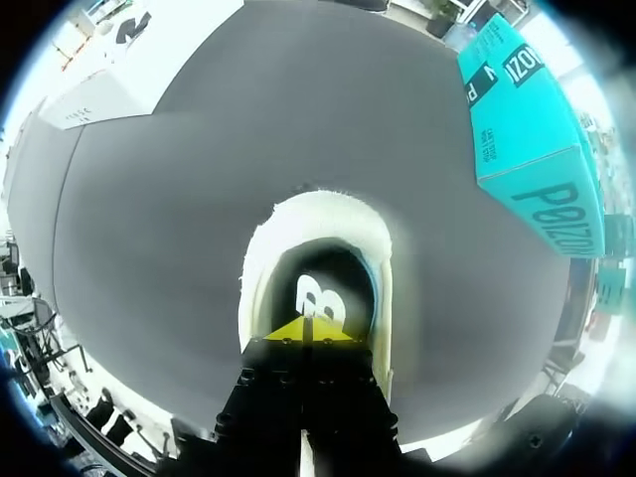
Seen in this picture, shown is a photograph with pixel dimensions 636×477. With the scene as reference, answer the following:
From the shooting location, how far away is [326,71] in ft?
0.593

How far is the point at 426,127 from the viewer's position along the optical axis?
0.188 metres

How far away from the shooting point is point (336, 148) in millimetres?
179

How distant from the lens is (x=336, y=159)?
0.587 feet

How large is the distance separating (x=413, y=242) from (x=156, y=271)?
0.252 meters

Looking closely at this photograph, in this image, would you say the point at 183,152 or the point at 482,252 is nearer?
the point at 183,152

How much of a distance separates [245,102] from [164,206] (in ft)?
0.433

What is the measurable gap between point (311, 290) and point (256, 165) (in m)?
0.124

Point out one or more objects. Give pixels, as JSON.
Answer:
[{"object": "padded collar", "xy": [318, 214]}]

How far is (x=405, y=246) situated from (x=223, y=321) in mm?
182

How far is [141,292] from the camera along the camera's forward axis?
6.39 inches

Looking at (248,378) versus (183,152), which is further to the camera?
(183,152)

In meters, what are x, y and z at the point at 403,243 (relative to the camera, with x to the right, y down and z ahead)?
(0.085, 0.003, 0.182)

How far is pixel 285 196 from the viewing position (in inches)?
6.88

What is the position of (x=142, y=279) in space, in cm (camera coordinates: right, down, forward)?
(-17.5, 4.0, 16.3)

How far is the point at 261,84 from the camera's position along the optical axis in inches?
6.89

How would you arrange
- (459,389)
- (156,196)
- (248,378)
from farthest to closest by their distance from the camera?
(459,389), (156,196), (248,378)

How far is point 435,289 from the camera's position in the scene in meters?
0.184
